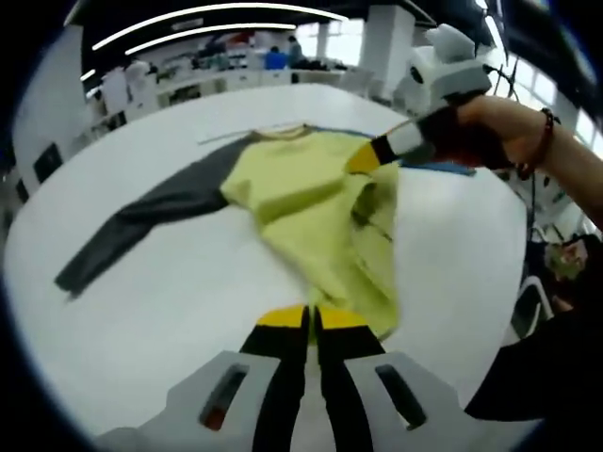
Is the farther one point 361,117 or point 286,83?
point 286,83

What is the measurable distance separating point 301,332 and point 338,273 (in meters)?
0.07

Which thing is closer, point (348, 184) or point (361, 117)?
point (348, 184)

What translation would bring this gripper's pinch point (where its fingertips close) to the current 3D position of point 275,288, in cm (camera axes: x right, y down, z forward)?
(-2.6, 0.8, 4.0)

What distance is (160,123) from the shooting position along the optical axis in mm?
479

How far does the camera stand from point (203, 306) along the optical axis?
0.14 meters

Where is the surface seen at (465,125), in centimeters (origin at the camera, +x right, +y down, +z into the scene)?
(12.9, -7.8, 11.2)

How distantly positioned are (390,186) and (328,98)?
625 mm

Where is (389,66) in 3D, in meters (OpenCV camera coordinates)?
(1.583, -3.040, 2.826)

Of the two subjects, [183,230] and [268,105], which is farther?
[268,105]

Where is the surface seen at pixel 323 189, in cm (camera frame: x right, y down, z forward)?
(1.7, -3.7, 23.6)

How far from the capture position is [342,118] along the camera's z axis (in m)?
0.51

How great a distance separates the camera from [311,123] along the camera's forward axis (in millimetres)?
443

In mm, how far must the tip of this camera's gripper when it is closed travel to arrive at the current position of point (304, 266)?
41

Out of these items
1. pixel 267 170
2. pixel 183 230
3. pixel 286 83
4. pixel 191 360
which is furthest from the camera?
pixel 286 83

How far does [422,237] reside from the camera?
218mm

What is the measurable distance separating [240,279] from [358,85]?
265.0 centimetres

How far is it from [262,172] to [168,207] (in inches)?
5.35

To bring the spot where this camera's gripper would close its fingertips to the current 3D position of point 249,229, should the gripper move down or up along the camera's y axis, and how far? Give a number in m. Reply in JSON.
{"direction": "up", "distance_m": 0.042}

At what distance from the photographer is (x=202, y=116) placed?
19.25 inches

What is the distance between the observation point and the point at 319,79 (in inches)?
100.67

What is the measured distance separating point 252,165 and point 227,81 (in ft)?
6.88

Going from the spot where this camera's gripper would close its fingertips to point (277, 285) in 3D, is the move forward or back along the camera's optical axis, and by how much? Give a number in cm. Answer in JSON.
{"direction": "forward", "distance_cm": 4.2}

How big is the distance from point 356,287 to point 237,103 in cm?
70.6

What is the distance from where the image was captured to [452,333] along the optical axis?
13.4 cm

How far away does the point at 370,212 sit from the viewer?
0.685 feet

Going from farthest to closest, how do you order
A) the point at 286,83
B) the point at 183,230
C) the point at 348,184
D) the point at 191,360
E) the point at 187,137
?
the point at 286,83
the point at 187,137
the point at 348,184
the point at 183,230
the point at 191,360
